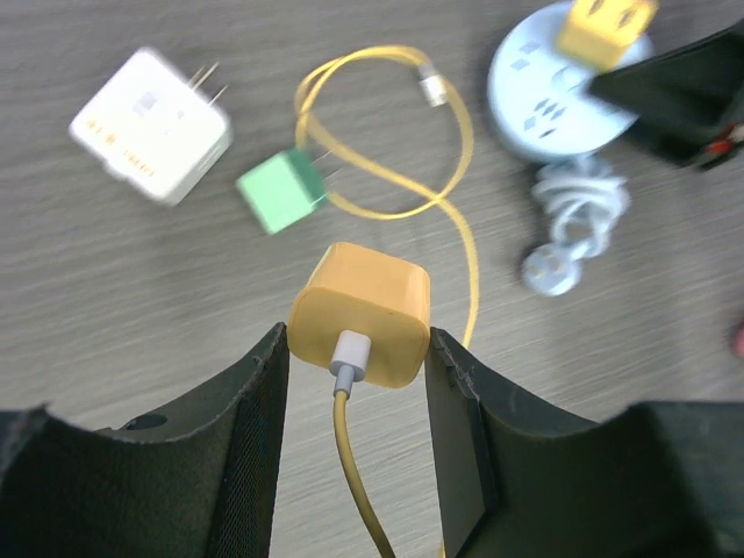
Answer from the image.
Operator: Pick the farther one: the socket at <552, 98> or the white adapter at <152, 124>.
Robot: The socket
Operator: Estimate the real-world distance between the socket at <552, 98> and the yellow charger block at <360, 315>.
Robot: 25.0 cm
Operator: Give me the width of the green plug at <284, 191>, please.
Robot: 4.7 cm
